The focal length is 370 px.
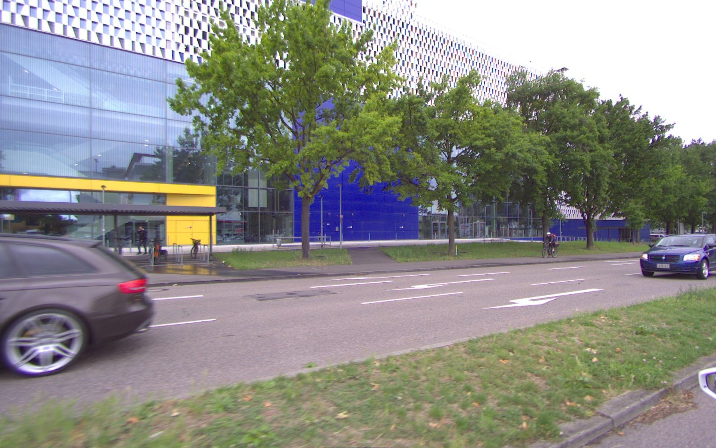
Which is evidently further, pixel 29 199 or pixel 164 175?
pixel 164 175

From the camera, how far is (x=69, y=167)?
27348mm

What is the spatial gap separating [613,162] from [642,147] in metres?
6.26

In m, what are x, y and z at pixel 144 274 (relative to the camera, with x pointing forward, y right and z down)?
(4.27, -2.52, 0.53)

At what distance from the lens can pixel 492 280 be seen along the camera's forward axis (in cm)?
1123

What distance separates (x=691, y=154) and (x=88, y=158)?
77.2 m

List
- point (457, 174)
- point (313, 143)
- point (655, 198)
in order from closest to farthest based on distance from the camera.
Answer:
1. point (313, 143)
2. point (457, 174)
3. point (655, 198)

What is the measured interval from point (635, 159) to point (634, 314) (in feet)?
116

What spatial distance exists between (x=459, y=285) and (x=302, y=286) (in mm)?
4465

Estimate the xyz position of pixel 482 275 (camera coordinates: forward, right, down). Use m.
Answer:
(12.84, 4.27, 1.65)

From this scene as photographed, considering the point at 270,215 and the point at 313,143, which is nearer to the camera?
the point at 313,143

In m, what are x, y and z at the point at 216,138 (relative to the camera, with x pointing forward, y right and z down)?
(16.73, -6.55, -3.84)

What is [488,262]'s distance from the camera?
2082 cm

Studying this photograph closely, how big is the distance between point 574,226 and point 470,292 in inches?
2721

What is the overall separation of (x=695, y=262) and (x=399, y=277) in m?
10.2

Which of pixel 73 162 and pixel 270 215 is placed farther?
pixel 270 215

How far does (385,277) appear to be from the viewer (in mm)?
13059

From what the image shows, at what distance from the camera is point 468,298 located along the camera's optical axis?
800cm

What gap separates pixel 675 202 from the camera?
2168 inches

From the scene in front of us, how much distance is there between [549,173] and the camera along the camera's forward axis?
1150 inches

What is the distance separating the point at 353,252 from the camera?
78.0ft

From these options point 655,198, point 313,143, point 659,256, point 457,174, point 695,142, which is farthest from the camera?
point 695,142

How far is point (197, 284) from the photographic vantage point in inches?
183
